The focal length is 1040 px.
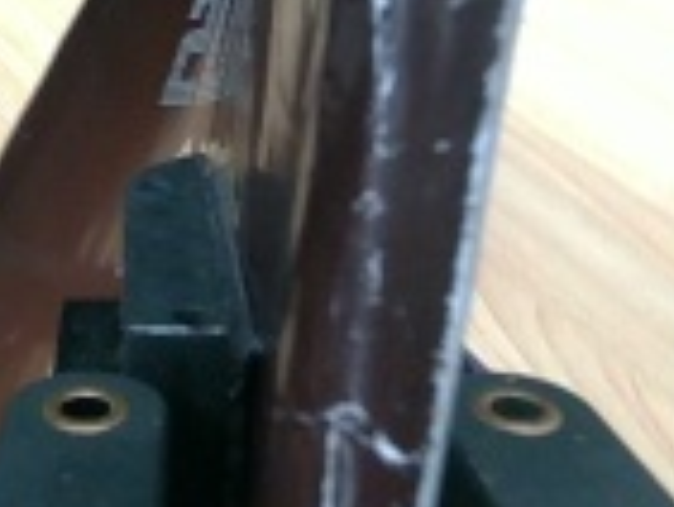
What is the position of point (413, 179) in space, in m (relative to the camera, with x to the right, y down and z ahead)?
(0.003, -0.004, 0.051)

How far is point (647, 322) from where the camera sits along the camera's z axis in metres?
0.314

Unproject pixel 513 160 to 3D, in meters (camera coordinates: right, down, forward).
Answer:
(0.055, -0.031, 0.352)

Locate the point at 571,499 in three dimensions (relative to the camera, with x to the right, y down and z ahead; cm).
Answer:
(1.4, 1.5, 6.8)

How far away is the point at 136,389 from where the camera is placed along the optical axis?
0.241ft

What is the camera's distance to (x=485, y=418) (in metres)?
0.076

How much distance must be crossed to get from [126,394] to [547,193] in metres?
0.283

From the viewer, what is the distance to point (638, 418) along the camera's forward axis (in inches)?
11.56

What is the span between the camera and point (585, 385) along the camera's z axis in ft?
0.979

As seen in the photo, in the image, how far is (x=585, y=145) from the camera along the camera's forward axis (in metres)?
0.359

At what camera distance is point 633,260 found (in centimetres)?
32.8

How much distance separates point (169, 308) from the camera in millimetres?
81

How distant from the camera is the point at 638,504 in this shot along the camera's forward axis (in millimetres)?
68
